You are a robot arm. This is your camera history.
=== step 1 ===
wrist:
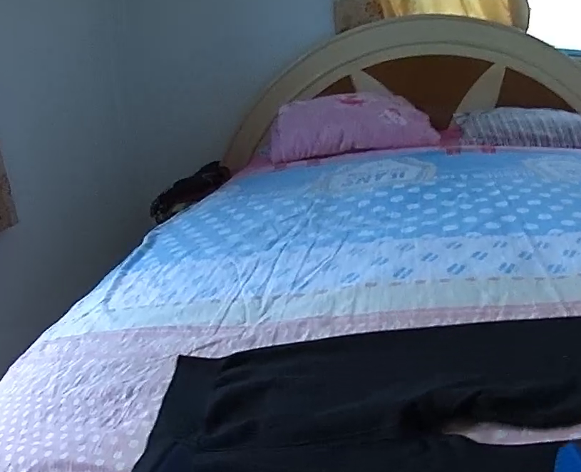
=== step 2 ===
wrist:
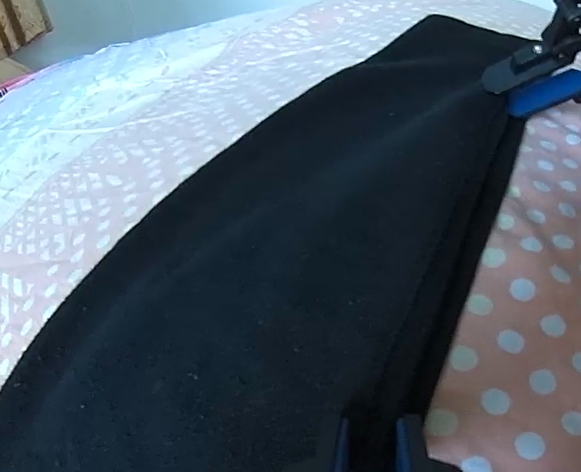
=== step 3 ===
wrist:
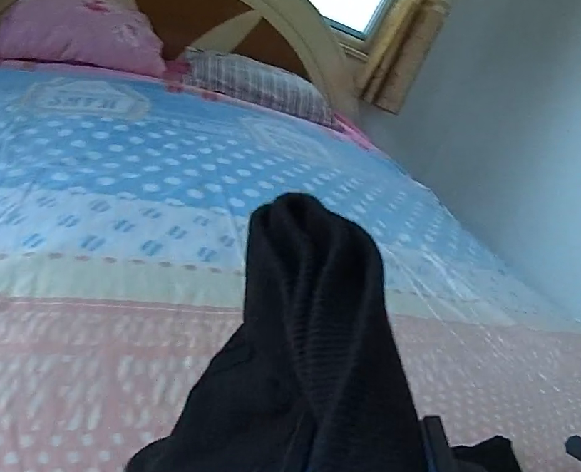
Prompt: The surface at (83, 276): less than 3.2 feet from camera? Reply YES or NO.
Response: YES

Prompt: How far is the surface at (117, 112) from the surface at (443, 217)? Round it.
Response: Around 3 feet

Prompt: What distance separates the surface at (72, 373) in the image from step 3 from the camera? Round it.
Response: Around 1 foot

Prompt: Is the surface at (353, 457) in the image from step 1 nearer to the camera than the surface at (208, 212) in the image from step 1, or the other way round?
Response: The surface at (353, 457) in the image from step 1

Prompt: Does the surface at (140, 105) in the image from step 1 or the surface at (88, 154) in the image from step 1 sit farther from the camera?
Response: The surface at (140, 105) in the image from step 1

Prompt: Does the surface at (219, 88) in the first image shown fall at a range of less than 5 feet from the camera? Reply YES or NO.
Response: NO

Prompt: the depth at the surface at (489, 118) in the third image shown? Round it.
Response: Around 7 feet

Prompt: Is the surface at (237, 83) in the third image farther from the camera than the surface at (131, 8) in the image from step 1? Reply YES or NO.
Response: NO

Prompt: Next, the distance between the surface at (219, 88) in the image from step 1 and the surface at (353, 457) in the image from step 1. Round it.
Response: Around 7 feet

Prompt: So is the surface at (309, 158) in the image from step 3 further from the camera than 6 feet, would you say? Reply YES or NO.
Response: NO

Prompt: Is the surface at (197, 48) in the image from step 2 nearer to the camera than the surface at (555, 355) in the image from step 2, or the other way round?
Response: The surface at (555, 355) in the image from step 2

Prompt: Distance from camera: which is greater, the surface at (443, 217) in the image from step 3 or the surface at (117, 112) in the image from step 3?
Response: The surface at (443, 217) in the image from step 3

